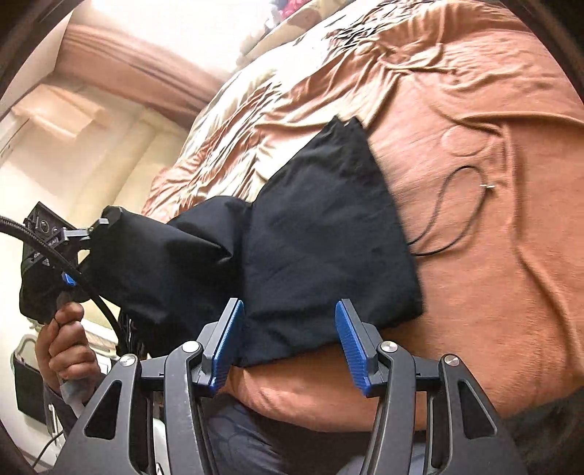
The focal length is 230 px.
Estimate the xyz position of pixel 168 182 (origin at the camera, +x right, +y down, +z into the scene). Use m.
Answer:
(-0.569, -0.302, 0.963)

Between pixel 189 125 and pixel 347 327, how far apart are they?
176.8 centimetres

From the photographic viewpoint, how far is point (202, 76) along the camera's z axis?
1.197m

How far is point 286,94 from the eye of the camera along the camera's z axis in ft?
1.508

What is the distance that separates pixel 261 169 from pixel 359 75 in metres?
0.254

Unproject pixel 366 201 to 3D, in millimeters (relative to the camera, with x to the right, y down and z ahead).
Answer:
(64, -37, 185)

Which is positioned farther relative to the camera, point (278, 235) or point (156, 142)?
point (156, 142)

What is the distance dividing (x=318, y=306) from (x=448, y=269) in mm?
113

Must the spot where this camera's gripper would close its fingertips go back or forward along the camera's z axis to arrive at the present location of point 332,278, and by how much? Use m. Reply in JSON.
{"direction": "forward", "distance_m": 0.047}

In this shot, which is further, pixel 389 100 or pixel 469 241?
pixel 389 100

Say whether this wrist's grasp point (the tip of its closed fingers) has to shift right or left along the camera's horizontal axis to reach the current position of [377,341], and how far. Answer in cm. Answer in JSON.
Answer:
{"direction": "right", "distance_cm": 3.3}

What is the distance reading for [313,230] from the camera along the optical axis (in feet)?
0.665

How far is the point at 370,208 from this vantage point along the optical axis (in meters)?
0.181

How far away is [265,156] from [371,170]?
11.37 inches

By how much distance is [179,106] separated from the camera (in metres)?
1.291

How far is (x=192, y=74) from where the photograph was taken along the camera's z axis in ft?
3.820

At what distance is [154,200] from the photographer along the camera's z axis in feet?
2.969

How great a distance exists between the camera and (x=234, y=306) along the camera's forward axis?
10.6cm

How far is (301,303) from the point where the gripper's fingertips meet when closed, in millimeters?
47

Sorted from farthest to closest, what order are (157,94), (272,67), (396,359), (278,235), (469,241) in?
1. (157,94)
2. (272,67)
3. (278,235)
4. (469,241)
5. (396,359)

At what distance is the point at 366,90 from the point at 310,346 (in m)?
0.351

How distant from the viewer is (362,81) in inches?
12.07

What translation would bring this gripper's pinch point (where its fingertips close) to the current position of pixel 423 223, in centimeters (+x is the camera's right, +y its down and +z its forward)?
(12.1, -5.7, 5.8)

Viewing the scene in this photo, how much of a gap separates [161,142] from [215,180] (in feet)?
4.421

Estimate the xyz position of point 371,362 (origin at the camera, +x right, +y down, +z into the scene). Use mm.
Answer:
(28, 40, 69)

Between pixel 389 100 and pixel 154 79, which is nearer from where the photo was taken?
pixel 389 100

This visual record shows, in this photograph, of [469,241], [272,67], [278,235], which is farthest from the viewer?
[272,67]
